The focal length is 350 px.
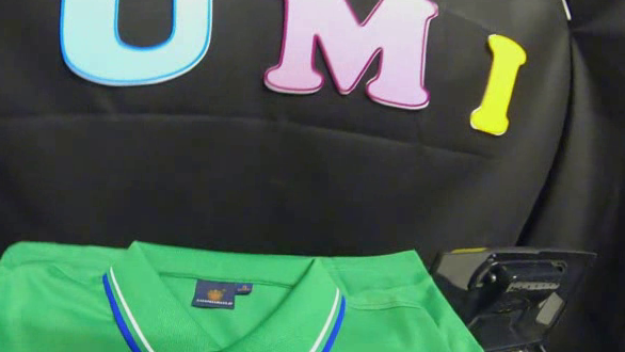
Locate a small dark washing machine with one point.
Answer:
(525, 344)

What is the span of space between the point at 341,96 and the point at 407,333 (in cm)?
57.7

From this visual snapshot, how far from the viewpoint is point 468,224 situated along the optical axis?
2.964 ft

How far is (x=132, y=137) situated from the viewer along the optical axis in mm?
586

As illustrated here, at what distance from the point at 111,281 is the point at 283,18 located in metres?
0.604

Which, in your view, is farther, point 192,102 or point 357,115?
point 357,115

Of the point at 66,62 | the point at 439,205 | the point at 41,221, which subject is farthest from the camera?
the point at 439,205

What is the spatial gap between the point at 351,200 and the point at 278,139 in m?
0.227

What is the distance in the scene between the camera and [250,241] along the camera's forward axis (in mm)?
743

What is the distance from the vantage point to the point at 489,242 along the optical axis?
95.2 centimetres

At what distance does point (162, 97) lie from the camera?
1.917 feet

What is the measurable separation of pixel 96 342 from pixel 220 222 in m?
0.564

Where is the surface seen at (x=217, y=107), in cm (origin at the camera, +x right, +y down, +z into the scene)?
(-17.0, -15.1, 62.8)

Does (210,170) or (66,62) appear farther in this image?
(210,170)

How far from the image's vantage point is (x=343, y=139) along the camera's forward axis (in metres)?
0.733

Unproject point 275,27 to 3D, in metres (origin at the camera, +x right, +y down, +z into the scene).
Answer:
(-0.049, -0.328, 0.613)

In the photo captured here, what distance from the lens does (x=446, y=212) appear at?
0.868m

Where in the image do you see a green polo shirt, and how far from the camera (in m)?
(210,344), 0.167 m

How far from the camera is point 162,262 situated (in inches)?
9.00
